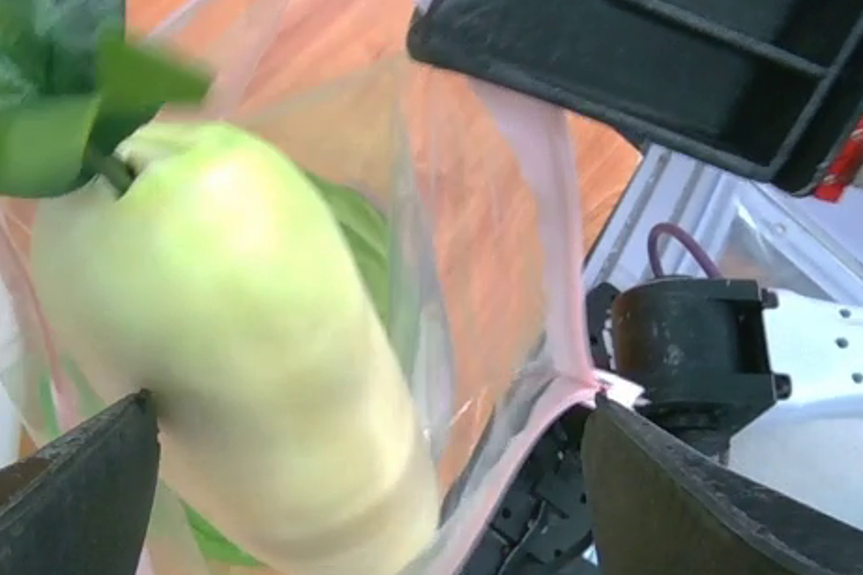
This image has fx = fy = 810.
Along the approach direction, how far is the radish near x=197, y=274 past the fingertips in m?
0.013m
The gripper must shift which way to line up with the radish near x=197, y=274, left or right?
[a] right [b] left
b
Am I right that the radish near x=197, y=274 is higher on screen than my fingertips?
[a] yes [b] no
a
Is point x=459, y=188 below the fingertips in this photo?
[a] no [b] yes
a
